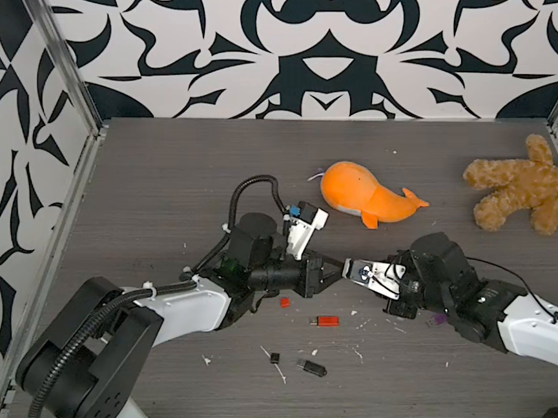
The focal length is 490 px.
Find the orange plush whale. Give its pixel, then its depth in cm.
(350, 186), 102.1 cm
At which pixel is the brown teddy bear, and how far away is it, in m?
(548, 188), 1.017 m
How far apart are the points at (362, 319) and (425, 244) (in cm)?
30.0
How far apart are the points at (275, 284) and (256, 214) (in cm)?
11.4
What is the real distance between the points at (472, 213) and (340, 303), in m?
0.34
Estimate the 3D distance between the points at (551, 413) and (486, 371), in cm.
16.5
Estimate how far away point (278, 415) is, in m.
0.81
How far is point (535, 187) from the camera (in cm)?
102.4
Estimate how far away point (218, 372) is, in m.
0.86
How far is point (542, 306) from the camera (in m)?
0.58
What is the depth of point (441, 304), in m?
0.66
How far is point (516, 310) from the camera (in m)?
0.59
